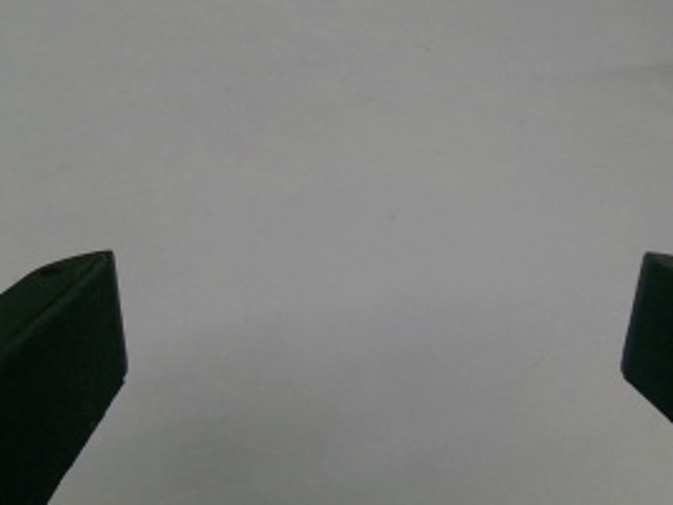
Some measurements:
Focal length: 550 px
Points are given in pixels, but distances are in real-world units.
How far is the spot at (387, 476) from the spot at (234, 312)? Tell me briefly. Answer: Just about 0.075 m.
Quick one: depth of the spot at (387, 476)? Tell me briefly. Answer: About 0.165 m from the camera.
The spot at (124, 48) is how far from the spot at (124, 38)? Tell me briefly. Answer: I'd say 0.010 m.
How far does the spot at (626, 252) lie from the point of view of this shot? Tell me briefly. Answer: Maybe 0.240 m.
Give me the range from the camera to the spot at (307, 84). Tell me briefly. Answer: That's 0.284 m.
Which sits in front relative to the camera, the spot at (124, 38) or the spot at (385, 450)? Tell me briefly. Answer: That's the spot at (385, 450).
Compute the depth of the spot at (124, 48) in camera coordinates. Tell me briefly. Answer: The spot at (124, 48) sits about 0.279 m away.
